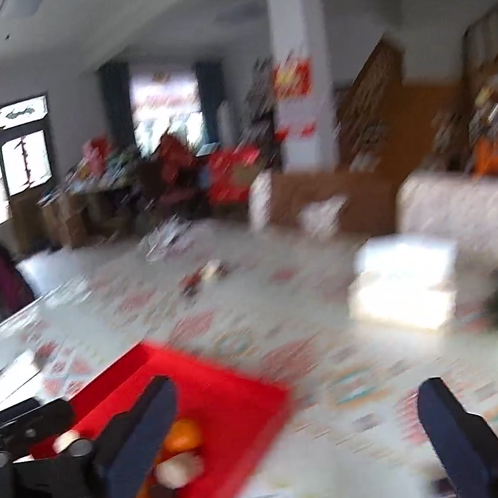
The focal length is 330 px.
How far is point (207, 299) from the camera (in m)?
0.57
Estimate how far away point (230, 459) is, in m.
0.28
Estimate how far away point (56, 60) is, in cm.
326.7
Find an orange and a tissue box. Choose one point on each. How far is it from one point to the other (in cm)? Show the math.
Orange: at (186, 437), depth: about 27.5 cm
Tissue box: at (419, 259), depth: about 44.0 cm
Gap across the image: about 32.8 cm
Depth gap = 44.0 - 27.5 = 16.5 cm
Total distance = sqrt(gap across the image^2 + depth gap^2) = sqrt(32.8^2 + 16.5^2) = 36.7 cm
